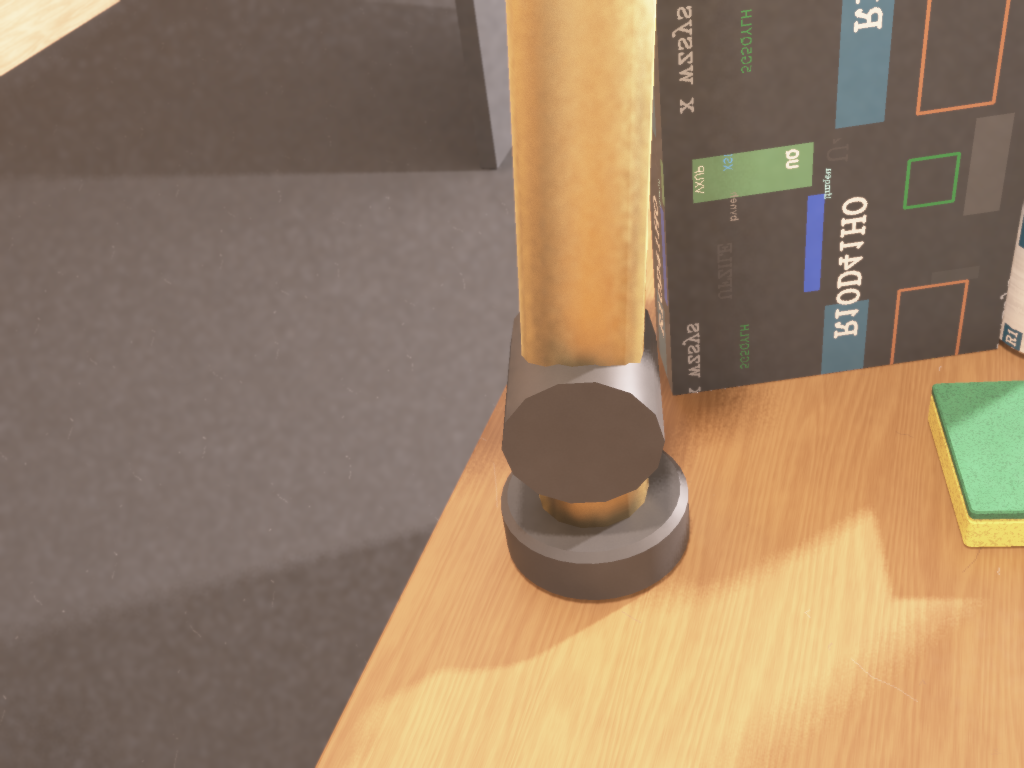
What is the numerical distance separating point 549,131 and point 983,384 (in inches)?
13.08

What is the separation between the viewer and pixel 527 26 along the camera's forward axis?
436 mm

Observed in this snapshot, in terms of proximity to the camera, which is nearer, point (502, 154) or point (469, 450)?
point (469, 450)

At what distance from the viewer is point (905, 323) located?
69.6 centimetres

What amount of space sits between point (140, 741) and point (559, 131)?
1134mm

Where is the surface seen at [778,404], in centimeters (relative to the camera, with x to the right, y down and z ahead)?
(16.1, 1.2, 69.9)

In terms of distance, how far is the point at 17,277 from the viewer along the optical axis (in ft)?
7.384

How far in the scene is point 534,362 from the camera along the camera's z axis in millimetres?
538

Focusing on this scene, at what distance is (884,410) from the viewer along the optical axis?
68.3 centimetres

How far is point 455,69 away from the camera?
279.0 centimetres

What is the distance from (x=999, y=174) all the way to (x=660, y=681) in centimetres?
33.6

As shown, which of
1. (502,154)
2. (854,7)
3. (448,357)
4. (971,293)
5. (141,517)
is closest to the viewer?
(854,7)

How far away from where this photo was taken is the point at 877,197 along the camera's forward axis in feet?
2.103

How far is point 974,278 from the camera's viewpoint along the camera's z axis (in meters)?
0.680

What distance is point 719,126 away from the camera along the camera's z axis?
1.992 feet

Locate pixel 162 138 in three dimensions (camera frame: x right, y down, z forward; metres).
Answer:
(-0.808, -0.568, 2.679)

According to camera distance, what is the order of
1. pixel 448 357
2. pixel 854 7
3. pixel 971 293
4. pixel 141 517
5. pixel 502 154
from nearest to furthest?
pixel 854 7 < pixel 971 293 < pixel 141 517 < pixel 448 357 < pixel 502 154

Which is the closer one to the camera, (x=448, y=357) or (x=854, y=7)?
(x=854, y=7)

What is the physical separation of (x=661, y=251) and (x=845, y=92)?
13.5cm

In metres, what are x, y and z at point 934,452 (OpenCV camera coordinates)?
(0.237, 0.038, 0.651)

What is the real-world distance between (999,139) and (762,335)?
0.549 ft

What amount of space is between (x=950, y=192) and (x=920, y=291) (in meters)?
0.065
